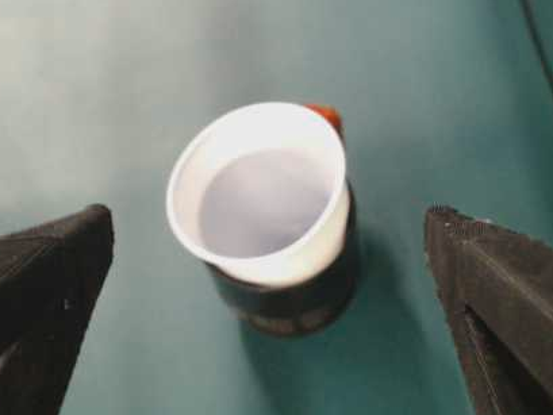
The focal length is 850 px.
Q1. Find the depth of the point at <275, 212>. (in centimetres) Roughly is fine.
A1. roughly 40 cm

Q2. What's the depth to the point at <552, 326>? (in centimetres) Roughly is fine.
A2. roughly 7 cm

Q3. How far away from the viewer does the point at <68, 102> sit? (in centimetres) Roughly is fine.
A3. roughly 50 cm

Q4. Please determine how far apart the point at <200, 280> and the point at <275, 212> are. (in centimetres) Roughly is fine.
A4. roughly 6 cm

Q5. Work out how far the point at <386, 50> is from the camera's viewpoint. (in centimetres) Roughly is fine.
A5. roughly 49 cm

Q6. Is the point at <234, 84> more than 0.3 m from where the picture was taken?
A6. yes

